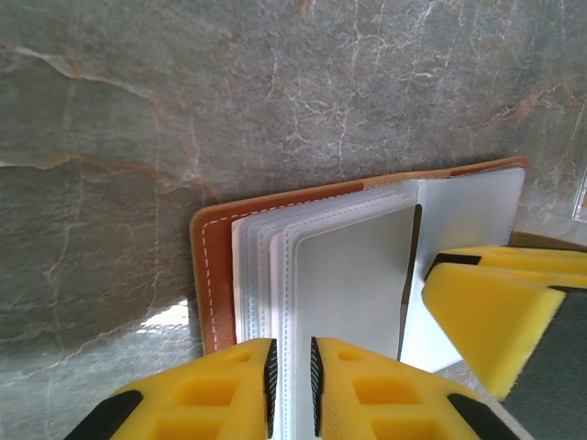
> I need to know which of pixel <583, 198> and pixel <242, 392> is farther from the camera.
Pixel <583, 198> is further.
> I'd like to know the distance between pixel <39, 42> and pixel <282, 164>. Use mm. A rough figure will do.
roughly 61 mm
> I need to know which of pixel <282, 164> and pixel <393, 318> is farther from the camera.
Looks like pixel <393, 318>.
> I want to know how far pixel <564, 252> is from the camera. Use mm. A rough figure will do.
I'd say 141 mm.
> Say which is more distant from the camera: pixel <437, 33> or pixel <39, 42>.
I'd go with pixel <437, 33>.
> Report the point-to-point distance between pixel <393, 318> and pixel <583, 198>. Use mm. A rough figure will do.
I'd say 188 mm.
